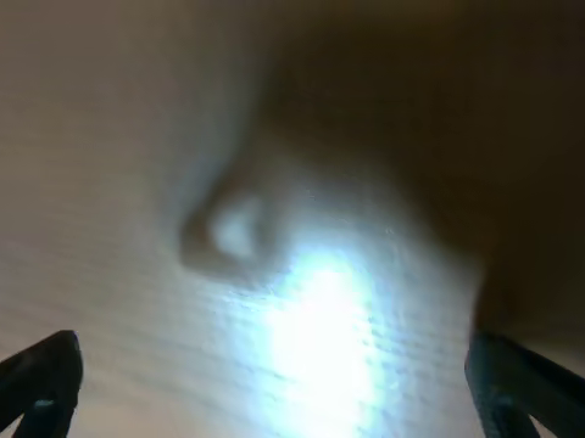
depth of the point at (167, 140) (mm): 109
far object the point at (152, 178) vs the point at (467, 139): point at (152, 178)
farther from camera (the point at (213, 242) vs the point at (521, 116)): point at (213, 242)
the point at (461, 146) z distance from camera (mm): 91
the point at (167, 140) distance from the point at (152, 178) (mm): 13
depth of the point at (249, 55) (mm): 97
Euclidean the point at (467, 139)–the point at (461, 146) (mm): 2
